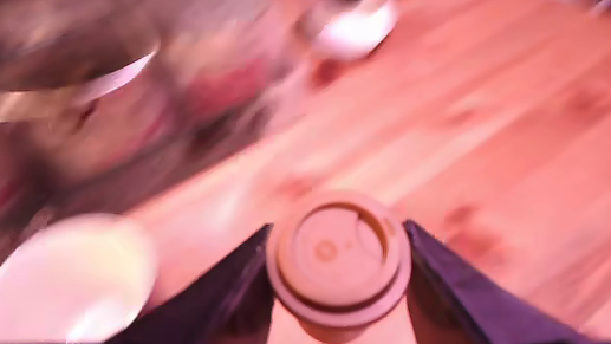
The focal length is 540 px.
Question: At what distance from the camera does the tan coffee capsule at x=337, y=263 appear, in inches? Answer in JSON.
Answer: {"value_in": 4.2}

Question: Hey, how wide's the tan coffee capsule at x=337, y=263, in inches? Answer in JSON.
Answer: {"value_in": 1.1}

